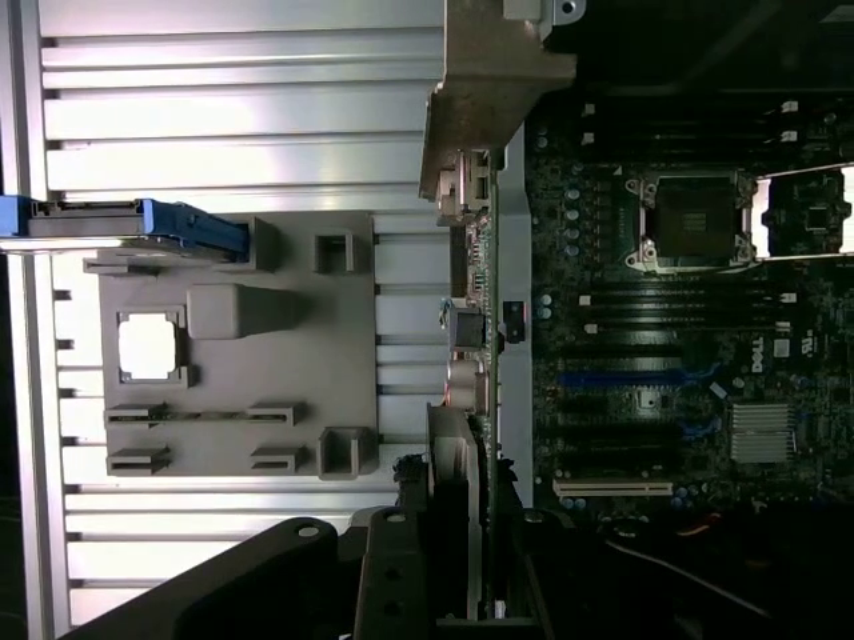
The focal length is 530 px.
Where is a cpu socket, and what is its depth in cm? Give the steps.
Position in the image: (691, 227)
Opposite edges: (638, 222), (749, 222)
Size in pixels = 749 − 638 = 111 px
Actual size ≈ 8.1 cm
Depth = focal length × actual size ÷ size in pixels = 530 × 8.1 ÷ 111 = 38.7 cm
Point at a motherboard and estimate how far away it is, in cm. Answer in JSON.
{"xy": [691, 296], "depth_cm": 38.8}
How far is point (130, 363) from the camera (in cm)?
39.8
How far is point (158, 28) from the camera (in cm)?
40.9
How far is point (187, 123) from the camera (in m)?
0.412
